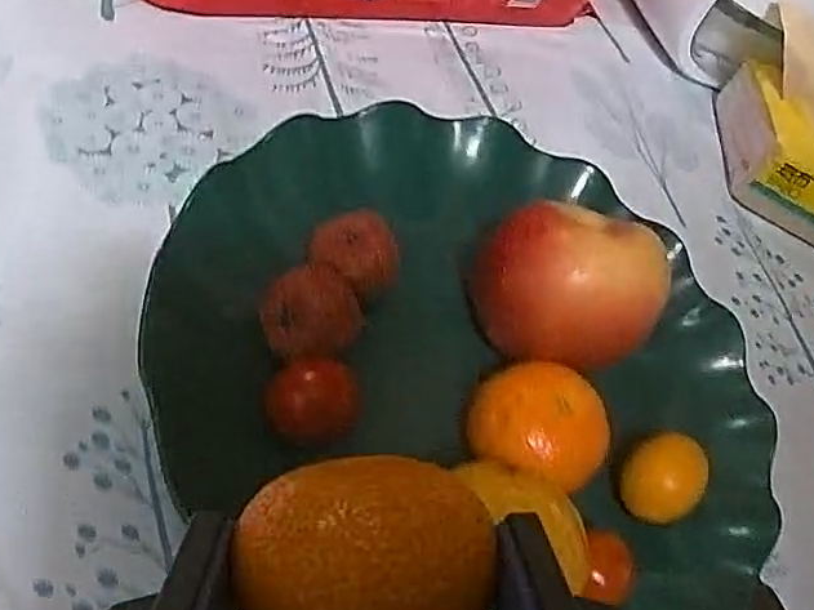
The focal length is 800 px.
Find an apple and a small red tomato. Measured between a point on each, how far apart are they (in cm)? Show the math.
Apple: pixel (568, 285), depth: about 24.8 cm
Small red tomato: pixel (310, 401), depth: about 23.1 cm
Difference in the image plane: about 8.9 cm
Depth difference = 24.8 - 23.1 = 1.7 cm
Distance = sqrt(difference in the image plane^2 + depth difference^2) = sqrt(8.9^2 + 1.7^2) = 9.1 cm
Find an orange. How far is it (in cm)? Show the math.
Position in the image: (539, 419)
Edges: (474, 392), (608, 446)
Size in pixels = sqrt((608 - 474)^2 + (446 - 392)^2) = 144 px
Actual size: about 4.6 cm
Depth = focal length * actual size / size in pixels = 800 * 4.6 / 144 = 25.6 cm
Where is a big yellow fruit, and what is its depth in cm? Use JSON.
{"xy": [360, 565], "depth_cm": 10.3}
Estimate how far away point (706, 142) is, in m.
0.438
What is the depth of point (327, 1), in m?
0.366
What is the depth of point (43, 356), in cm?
23.8
